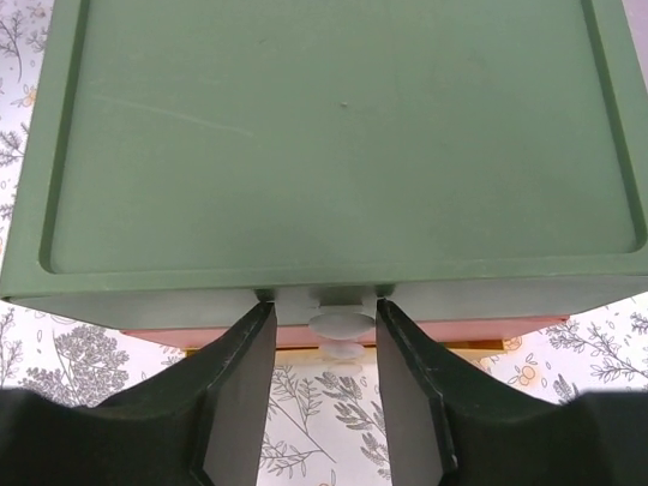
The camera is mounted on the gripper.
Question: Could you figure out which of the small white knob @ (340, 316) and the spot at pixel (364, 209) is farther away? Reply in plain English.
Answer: Between the small white knob @ (340, 316) and the spot at pixel (364, 209), the greater distance from the camera belongs to the small white knob @ (340, 316).

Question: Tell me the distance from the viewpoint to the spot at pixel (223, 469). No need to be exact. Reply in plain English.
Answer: The scene depth at the spot at pixel (223, 469) is 8 centimeters.

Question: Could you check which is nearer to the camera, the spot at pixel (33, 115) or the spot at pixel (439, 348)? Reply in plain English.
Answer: The nearer to the camera, of the spot at pixel (33, 115) and the spot at pixel (439, 348), is the spot at pixel (439, 348).

